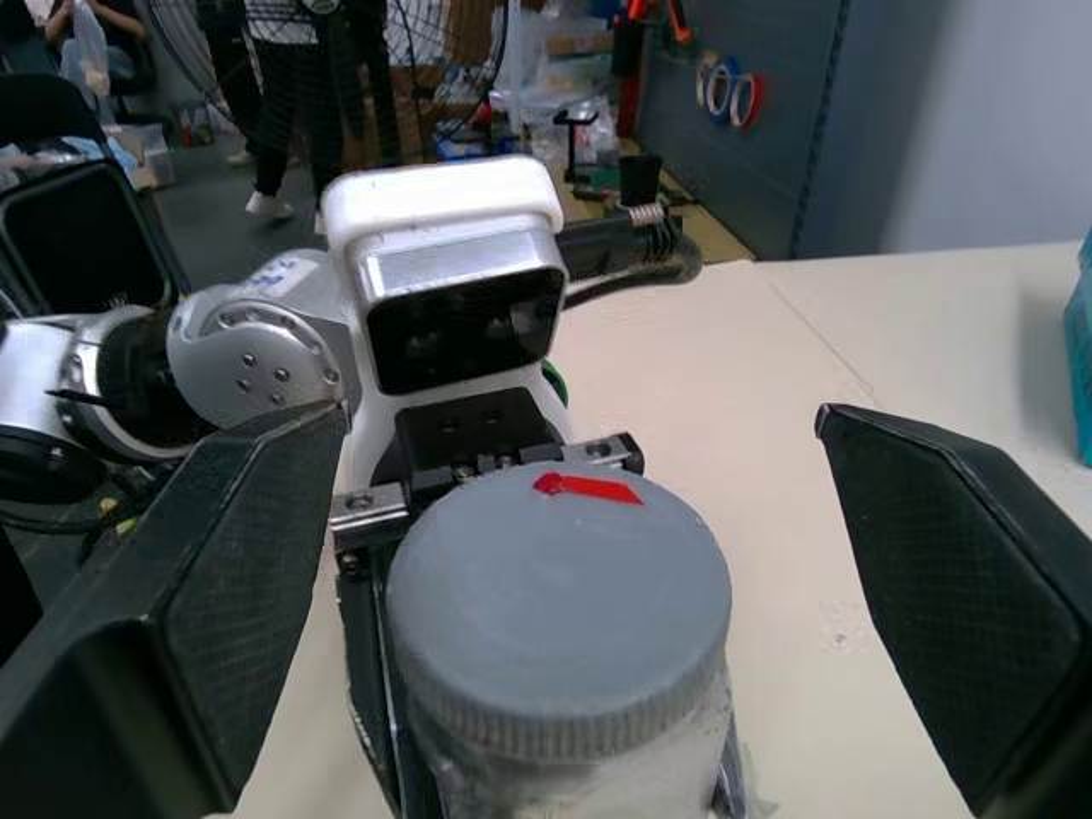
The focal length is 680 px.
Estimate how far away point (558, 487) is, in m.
0.10
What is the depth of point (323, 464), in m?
0.09
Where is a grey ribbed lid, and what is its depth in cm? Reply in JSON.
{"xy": [558, 621], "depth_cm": 7.6}
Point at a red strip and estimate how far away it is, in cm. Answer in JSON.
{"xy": [551, 485], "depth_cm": 9.9}
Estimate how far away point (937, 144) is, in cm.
96.0
